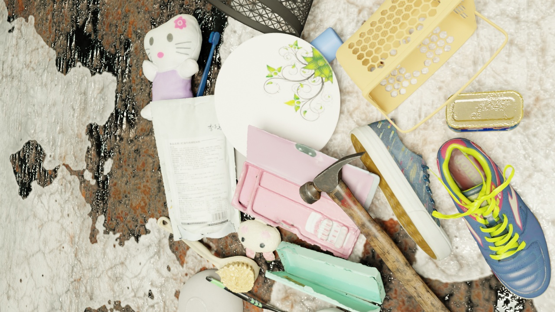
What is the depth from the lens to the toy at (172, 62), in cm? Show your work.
Opposite edges: (176, 15), (171, 99)
Physical size across the line of sight ≈ 17.0 cm
Apparent size = √((176 − 171)² + (99 − 15)²) = 84 px
Focal length ≈ 400 px
Depth = focal length × physical size / apparent size = 400 × 17.0 / 84 = 81.0 cm
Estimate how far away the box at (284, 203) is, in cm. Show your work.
Opposite edges: (246, 156), (369, 206)
Physical size across the line of sight ≈ 22.5 cm
Apparent size = √((369 − 246)² + (206 − 156)²) = 133 px
Depth = focal length × physical size / apparent size = 400 × 22.5 / 133 = 67.7 cm
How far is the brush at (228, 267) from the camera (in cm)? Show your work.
Opposite edges: (156, 222), (258, 272)
Physical size across the line of sight ≈ 22.5 cm
Apparent size = √((258 − 156)² + (272 − 222)²) = 114 px
Depth = focal length × physical size / apparent size = 400 × 22.5 / 114 = 78.9 cm
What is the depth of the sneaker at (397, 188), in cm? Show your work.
Opposite edges: (369, 124), (449, 255)
Physical size across the line of sight ≈ 23.4 cm
Apparent size = √((449 − 369)² + (255 − 124)²) = 153 px
Depth = focal length × physical size / apparent size = 400 × 23.4 / 153 = 61.2 cm
